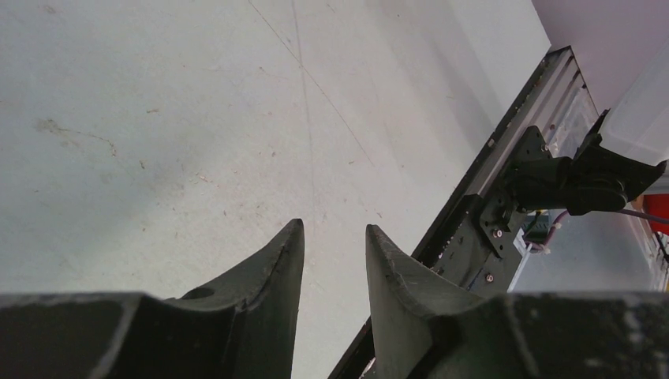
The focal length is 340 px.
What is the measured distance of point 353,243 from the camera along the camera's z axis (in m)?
0.307

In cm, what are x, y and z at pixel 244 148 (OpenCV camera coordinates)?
(-7.0, -3.2, 26.0)

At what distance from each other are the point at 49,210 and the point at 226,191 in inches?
4.01

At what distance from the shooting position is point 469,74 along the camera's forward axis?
0.423m

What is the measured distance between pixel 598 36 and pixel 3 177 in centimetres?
74.5

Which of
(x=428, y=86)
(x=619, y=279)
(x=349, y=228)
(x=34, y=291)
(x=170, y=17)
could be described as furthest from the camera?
(x=619, y=279)

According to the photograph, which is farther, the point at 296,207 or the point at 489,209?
the point at 489,209

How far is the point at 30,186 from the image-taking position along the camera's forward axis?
191mm

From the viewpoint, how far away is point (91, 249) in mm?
203

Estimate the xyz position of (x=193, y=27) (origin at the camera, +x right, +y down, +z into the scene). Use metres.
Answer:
(-0.104, -0.120, 0.247)

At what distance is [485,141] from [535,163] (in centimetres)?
6.4

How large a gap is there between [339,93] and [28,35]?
21.6 cm

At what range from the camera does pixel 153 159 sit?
0.739 ft

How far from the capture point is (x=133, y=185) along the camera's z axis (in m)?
0.218

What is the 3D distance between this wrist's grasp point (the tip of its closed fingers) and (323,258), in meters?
0.146

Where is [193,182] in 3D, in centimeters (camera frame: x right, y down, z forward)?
(-10.0, -0.6, 23.8)

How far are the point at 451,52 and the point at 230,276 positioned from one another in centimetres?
40.7

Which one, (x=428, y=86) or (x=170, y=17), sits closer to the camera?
(x=170, y=17)

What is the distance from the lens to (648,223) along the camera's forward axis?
2.374 feet

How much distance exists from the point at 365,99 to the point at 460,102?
14.7cm

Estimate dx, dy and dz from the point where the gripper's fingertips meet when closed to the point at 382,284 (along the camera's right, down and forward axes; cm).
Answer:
(1.4, 0.7, -6.0)

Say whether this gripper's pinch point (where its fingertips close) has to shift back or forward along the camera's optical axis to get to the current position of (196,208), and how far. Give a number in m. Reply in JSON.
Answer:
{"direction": "forward", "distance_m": 0.088}

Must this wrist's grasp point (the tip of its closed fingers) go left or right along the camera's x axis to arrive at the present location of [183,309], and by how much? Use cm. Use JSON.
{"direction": "left", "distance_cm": 1.7}

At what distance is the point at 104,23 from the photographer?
0.216 m

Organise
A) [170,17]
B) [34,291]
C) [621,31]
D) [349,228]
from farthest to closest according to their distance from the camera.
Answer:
[621,31]
[349,228]
[170,17]
[34,291]

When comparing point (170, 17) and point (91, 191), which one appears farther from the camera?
point (170, 17)

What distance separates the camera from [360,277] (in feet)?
1.015
